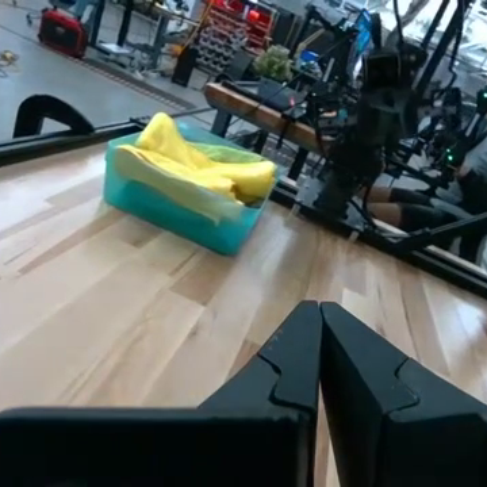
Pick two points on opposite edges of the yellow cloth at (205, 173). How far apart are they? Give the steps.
True size ≈ 16.9 cm
Endpoints: (137, 141), (260, 199)
Apparent size = √((260 − 137)² + (199 − 141)²) = 136 px
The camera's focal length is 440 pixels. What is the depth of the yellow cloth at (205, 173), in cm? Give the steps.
Distance = focal length × true size / apparent size = 440 × 16.9 / 136 = 54.7 cm
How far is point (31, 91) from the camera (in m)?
3.414
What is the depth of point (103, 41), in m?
4.977
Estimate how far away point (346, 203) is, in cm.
74.4
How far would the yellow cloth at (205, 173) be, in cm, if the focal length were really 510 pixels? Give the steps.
Distance = focal length × true size / apparent size = 510 × 16.9 / 136 = 63.4 cm
